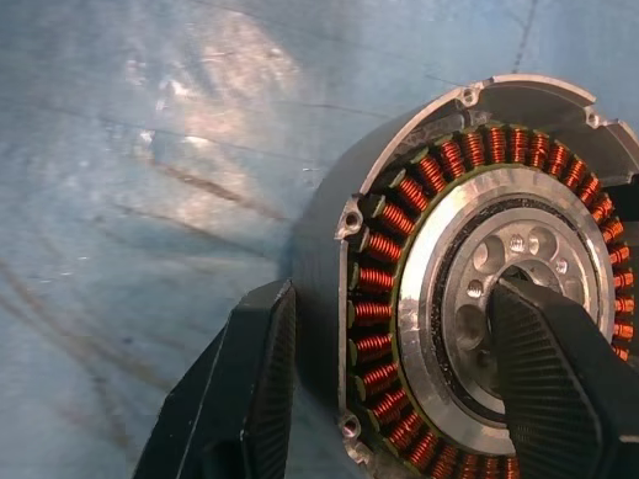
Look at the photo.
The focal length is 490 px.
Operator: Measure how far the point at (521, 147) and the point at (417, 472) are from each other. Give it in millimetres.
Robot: ~73 millimetres
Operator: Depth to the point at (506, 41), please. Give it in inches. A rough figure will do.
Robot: ~6 inches
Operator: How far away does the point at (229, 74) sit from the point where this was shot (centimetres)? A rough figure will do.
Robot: ~12 centimetres
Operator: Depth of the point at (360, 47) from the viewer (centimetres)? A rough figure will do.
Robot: ~13 centimetres
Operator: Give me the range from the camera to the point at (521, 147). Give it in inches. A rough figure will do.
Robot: ~4 inches
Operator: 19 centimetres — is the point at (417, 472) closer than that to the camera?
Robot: yep
